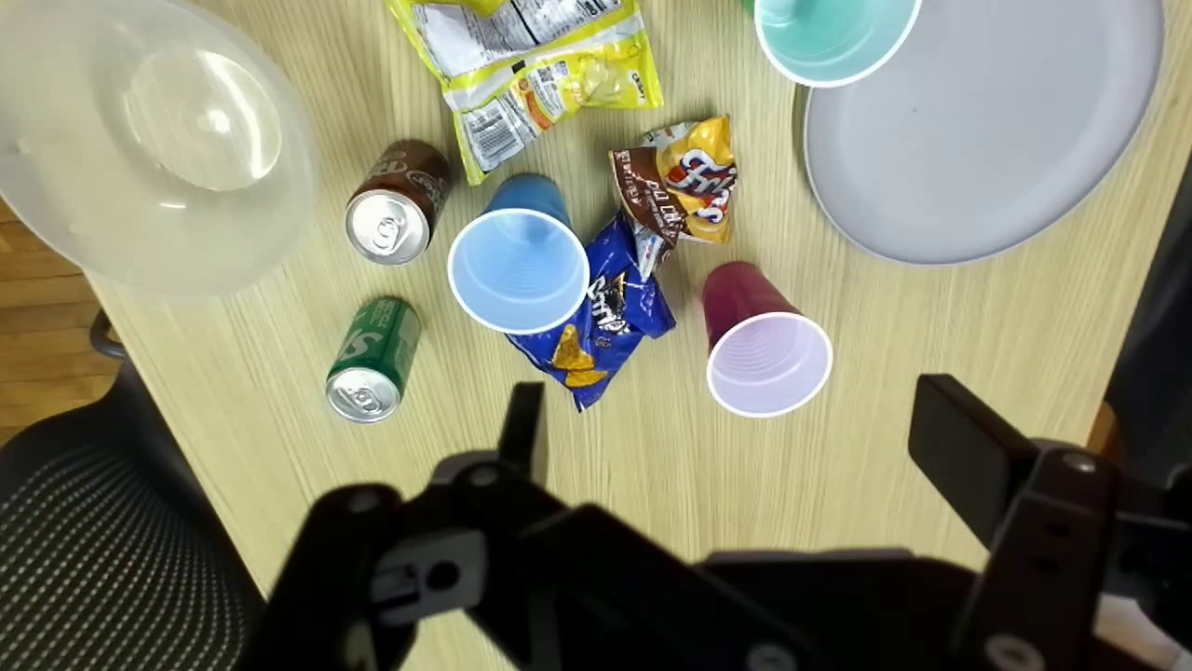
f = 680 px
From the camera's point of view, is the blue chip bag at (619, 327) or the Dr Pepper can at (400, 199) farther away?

Probably the blue chip bag.

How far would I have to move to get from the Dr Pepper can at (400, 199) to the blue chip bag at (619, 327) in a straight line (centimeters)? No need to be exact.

Best guess: 20cm.

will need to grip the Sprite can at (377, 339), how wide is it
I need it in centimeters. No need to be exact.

Somewhere near 5cm.

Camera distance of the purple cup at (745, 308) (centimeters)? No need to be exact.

I'd say 51cm.

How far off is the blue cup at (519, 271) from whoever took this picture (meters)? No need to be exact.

Approximately 0.52m.

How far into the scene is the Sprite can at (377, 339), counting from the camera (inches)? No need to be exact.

Around 21in.

